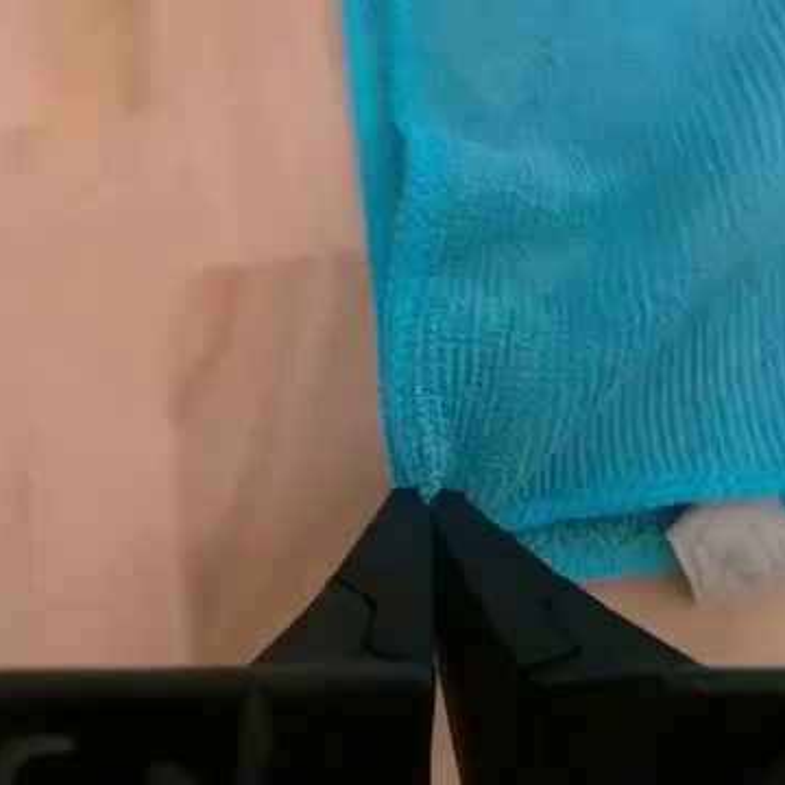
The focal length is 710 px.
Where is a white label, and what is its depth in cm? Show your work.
Position in the image: (742, 546)
Endpoints: (734, 501), (755, 588)
Apparent size = √((755 − 734)² + (588 − 501)²) = 89 px
Physical size ≈ 1.5 cm
Depth = focal length × physical size / apparent size = 710 × 1.5 / 89 = 12.0 cm
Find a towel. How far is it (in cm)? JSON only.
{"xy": [718, 199], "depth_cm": 12.1}
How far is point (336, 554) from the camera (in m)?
0.121
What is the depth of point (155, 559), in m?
0.122
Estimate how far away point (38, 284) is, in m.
0.131
